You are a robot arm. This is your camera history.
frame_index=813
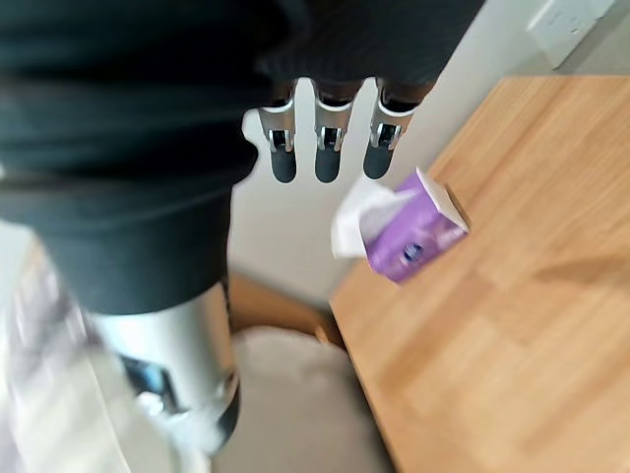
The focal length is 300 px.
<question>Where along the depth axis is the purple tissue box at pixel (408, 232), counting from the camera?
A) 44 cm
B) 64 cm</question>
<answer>A</answer>
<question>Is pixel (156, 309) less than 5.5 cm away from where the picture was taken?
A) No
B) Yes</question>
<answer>A</answer>
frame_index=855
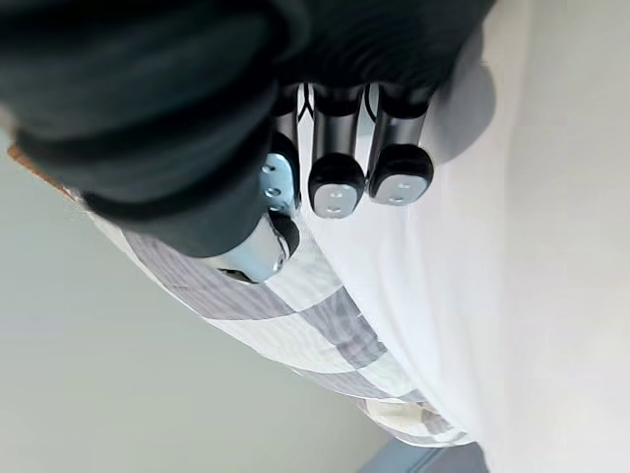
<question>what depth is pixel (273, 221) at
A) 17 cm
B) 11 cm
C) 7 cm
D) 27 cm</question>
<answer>B</answer>
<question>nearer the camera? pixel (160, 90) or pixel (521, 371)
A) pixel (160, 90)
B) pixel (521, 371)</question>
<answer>A</answer>
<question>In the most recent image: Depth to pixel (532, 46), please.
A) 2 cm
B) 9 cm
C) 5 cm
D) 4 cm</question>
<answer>B</answer>
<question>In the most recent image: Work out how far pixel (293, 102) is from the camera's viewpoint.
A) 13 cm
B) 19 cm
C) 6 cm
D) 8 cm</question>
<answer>D</answer>
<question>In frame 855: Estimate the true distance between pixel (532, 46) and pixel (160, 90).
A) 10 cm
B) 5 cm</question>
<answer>A</answer>
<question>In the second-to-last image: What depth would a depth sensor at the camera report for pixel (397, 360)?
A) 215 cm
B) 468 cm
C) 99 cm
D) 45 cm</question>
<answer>D</answer>
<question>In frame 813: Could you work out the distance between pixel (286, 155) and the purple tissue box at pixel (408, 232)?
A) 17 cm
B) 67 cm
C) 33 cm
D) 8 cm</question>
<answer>C</answer>
